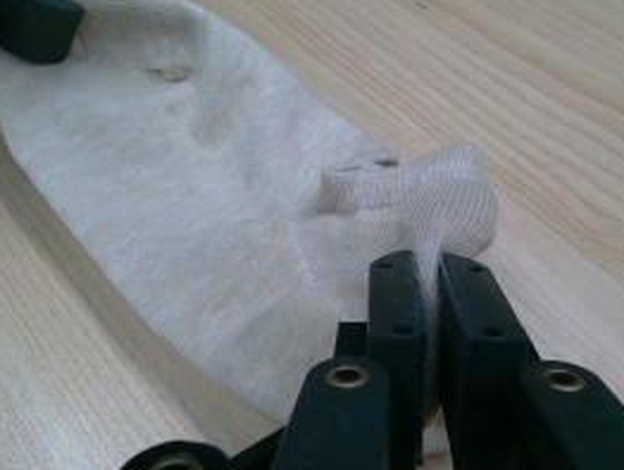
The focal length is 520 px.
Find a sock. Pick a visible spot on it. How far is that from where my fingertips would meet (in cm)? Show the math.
Where the fingertips would meet: pixel (423, 309), depth: about 11.2 cm
Sock: pixel (189, 218), depth: about 14.4 cm
Ahead = object depth - fingertip depth = 14.4 - 11.2 = 3.2 cm
Right of the fingertips: about -6.3 cm
Down from the fingertips: about -2.3 cm
Distance = sqrt(ahead^2 + right^2 + down^2) = sqrt(3.2^2 + (-6.3)^2 + (-2.3)^2) = 7.4 cm
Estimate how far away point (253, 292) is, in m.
0.12
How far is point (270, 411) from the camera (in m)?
0.12
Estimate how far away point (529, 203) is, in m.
0.18
